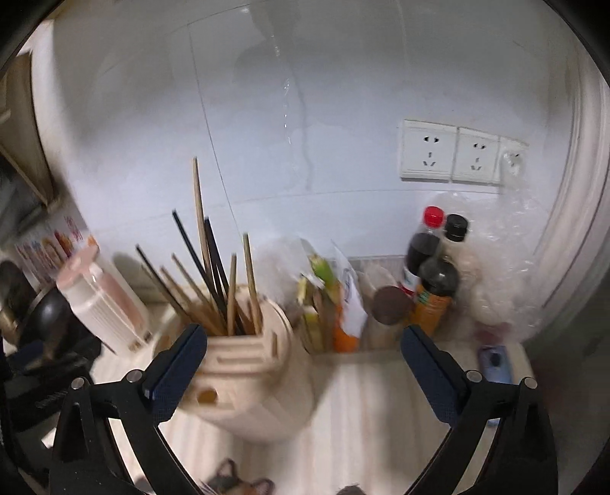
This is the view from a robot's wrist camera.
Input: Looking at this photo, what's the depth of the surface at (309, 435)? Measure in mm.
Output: 284 millimeters.
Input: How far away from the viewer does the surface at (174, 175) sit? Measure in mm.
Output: 320 millimeters.
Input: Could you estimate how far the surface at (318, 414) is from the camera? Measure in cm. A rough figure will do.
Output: 31 centimeters.
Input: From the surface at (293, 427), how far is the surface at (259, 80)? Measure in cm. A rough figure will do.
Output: 46 centimeters.
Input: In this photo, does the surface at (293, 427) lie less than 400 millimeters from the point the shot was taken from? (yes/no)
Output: Yes.
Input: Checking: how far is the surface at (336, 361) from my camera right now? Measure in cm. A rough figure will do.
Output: 38 centimeters.
